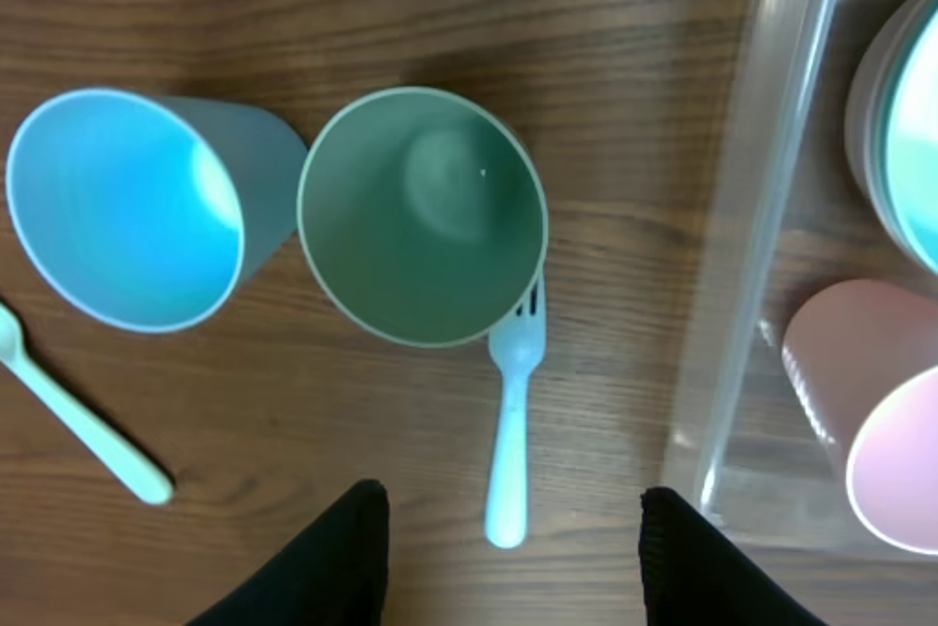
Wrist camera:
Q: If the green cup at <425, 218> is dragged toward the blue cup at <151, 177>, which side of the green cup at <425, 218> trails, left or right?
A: Right
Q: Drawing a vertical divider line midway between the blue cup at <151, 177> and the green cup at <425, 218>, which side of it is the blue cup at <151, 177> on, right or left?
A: Left
